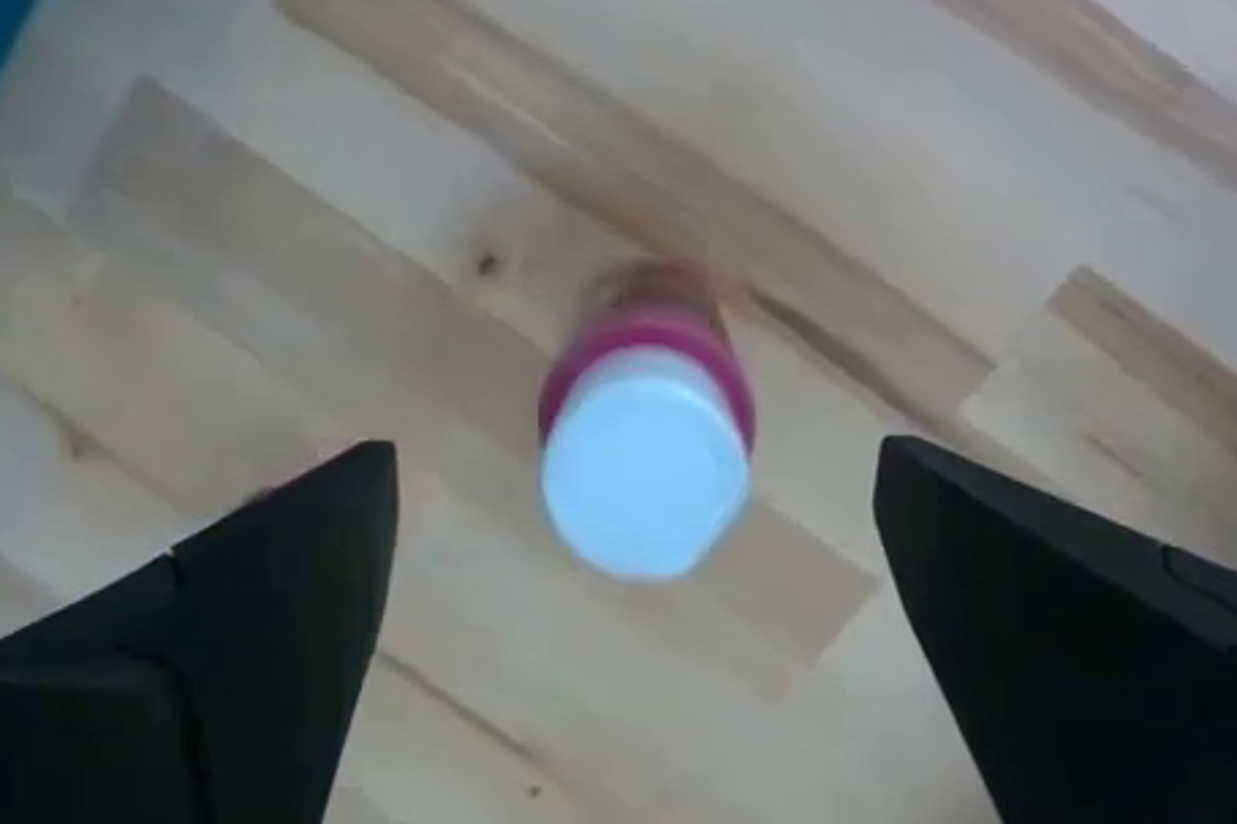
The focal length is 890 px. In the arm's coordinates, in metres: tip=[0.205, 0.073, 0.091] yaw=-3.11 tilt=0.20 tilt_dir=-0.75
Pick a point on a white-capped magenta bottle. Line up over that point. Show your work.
White-capped magenta bottle: pixel (648, 420)
Spot straight below the gripper: (660, 476)
Error right in the picture ≈ -0.002 m
Error up in the picture ≈ 0.007 m
Picture right, in the arm's axes = (cos(yaw), sin(yaw)) = (cos(-3.11), sin(-3.11)) = (-1.000, -0.032)
Picture up, in the arm's axes = (-sin(yaw), cos(yaw)) = (0.032, -1.000)
Move = error right · picture right + error up · picture up = -0.002 · (-1.000, -0.032) + 0.007 · (0.032, -1.000) = (0.002, -0.007) m
Goal = tip + move = (0.205, 0.073) + (0.002, -0.007) = (0.207, 0.066) m
Distance to move = √(0.002² + (-0.007)²) = 0.007 m
Lined up already (within 0.02 m)? 0.007 < 0.02, so yes
